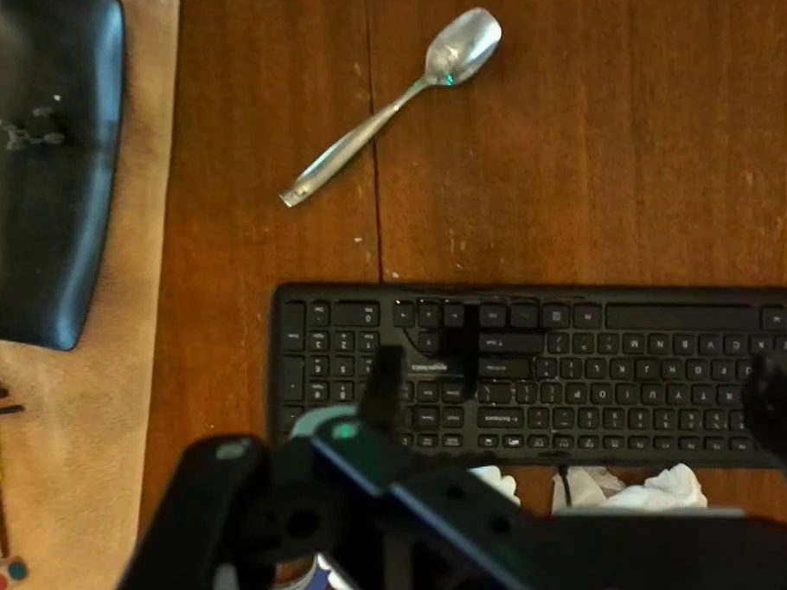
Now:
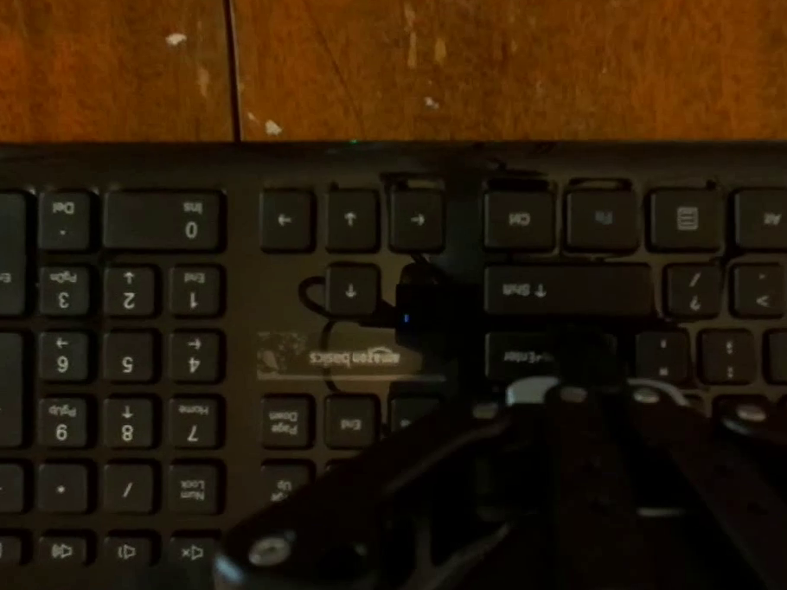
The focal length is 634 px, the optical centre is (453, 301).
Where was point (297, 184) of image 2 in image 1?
[408, 301]
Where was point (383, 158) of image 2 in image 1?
[441, 291]
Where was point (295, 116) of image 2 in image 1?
[404, 270]
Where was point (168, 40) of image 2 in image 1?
[354, 240]
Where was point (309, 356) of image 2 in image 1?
[411, 366]
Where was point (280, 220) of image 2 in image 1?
[401, 315]
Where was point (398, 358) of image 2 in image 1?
[446, 367]
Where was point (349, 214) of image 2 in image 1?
[428, 313]
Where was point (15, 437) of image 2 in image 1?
[299, 396]
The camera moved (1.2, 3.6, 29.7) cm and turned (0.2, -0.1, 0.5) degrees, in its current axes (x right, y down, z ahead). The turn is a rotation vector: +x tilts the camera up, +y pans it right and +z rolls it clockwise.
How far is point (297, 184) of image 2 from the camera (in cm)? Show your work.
In image 1: (408, 301)
Lens distortion: small
Without the rotation = (408, 301) rotated by (-0.2, 0.1, -0.5) degrees = (409, 304)
Shift in y = 304 - 184 = 120 px
Pixels from centre = 304 - 301 = 3 px
Depth = (focal length * move down - pixels from centre * move ahead) / shift = (634 * 3.6 - 3 * 29.7) / 120 = (2282.4 - 89.1) / 120 = 2193.3 / 120 = 18.3 cm
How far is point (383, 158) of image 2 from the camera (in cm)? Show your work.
In image 1: (441, 291)
Lens distortion: small
Without the rotation = (441, 291) rotated by (-0.2, 0.1, -0.5) degrees = (442, 293)
Shift in y = 293 - 158 = 135 px
Pixels from centre = 293 - 301 = -8 px
Depth = (focal length * move down - pixels from centre * move ahead) / shift = (634 * 3.6 - (-8) * 29.7) / 135 = (2282.4 - (-237.6)) / 135 = 2520 / 135 = 18.7 cm
